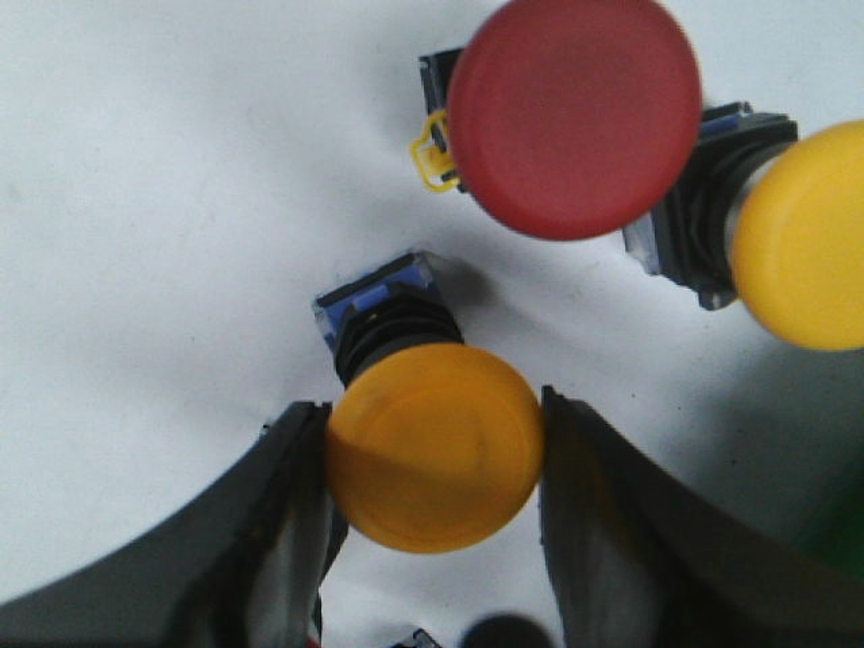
For the yellow button at (436, 431), the width is 3.7 cm.
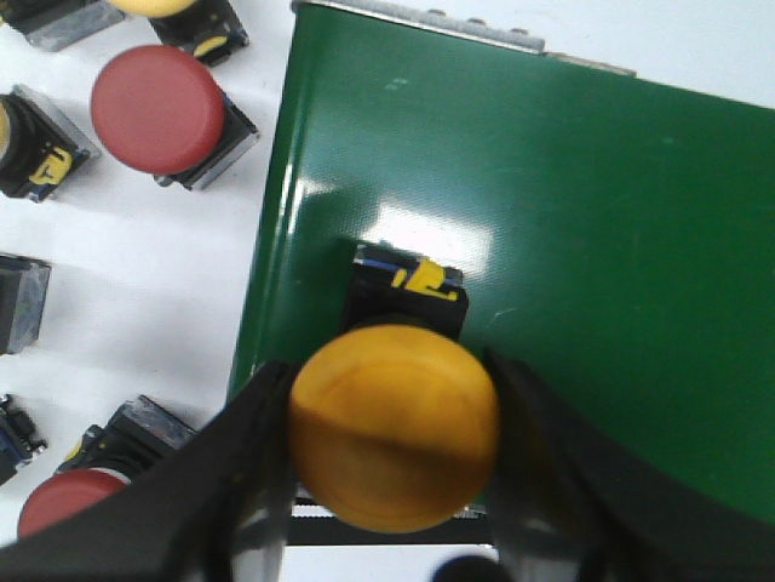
For the red button at (158, 102), the width is 3.9 cm.
